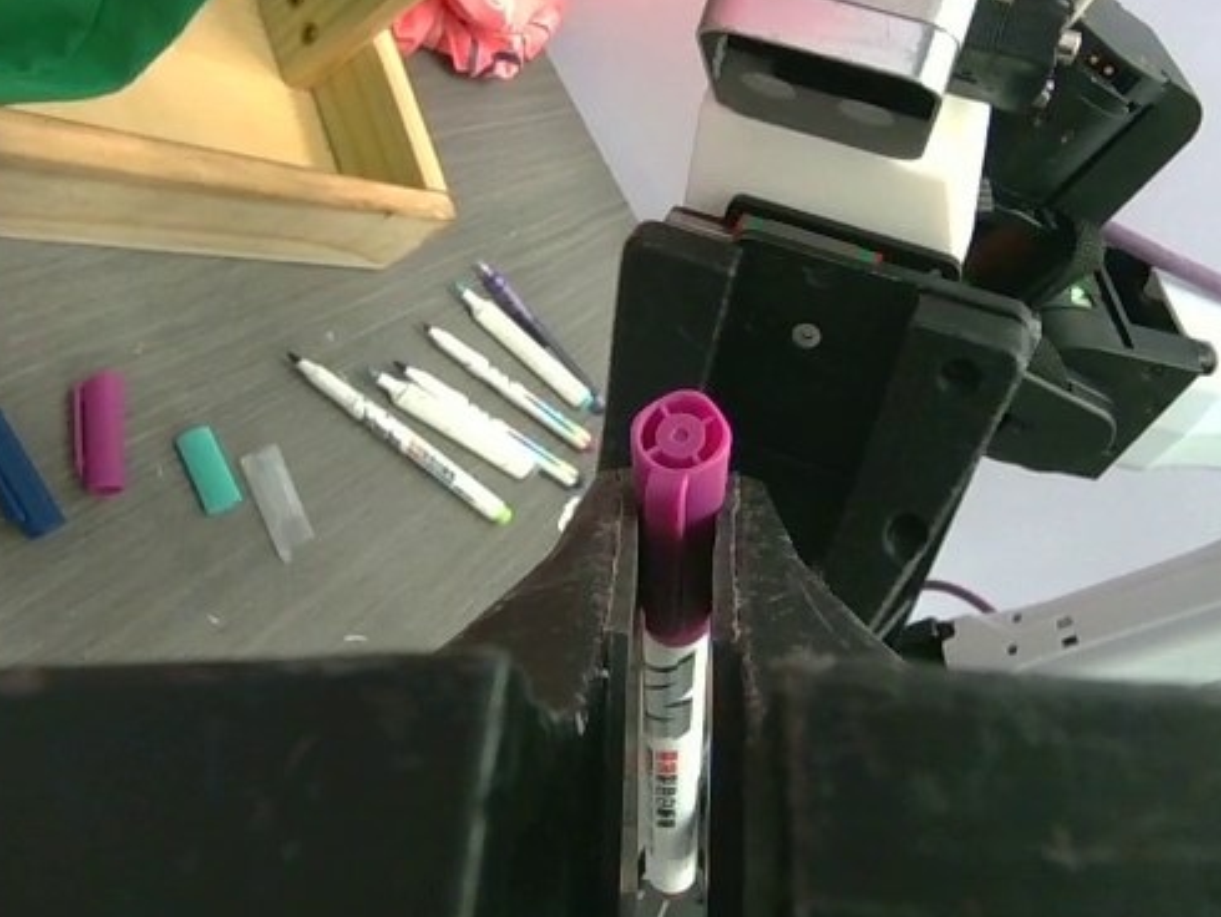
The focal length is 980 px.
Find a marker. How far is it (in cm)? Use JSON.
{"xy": [325, 382], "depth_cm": 41.8}
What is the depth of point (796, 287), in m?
0.191
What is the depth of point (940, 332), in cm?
17.7
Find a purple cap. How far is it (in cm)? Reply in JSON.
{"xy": [98, 394], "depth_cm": 32.4}
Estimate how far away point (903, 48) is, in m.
0.150
